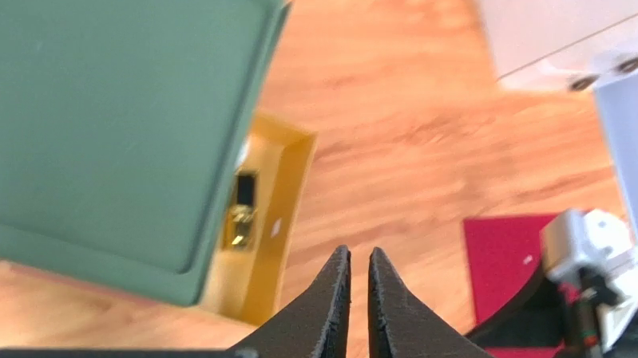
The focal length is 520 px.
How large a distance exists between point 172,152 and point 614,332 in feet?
0.885

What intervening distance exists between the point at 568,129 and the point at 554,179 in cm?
9.5

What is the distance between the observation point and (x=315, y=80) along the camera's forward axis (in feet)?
1.879

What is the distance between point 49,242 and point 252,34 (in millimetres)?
151

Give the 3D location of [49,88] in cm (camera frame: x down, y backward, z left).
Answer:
(-4.1, -24.3, 12.1)

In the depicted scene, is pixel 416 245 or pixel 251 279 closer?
pixel 251 279

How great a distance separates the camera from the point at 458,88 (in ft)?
2.221

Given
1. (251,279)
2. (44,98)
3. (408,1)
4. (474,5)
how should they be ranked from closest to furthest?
(44,98)
(251,279)
(408,1)
(474,5)

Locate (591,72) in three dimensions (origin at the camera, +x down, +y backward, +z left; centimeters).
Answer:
(-15.0, -69.7, -38.1)

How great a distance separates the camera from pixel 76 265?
0.764ft

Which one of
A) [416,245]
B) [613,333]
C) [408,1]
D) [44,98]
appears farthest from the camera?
[408,1]

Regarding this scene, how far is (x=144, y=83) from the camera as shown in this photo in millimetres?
265

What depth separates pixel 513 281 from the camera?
654mm

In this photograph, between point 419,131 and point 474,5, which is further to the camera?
point 474,5

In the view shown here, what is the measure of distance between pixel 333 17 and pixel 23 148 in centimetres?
43.3

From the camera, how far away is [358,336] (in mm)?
533

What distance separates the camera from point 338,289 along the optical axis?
0.107m

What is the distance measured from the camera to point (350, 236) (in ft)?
1.819

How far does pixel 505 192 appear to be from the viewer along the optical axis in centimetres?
68.1

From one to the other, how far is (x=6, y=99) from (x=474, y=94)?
0.576 m

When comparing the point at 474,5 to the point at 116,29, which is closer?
the point at 116,29

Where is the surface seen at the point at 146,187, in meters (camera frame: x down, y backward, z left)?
(0.004, -0.254, 0.081)

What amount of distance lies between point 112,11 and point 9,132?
0.078 meters
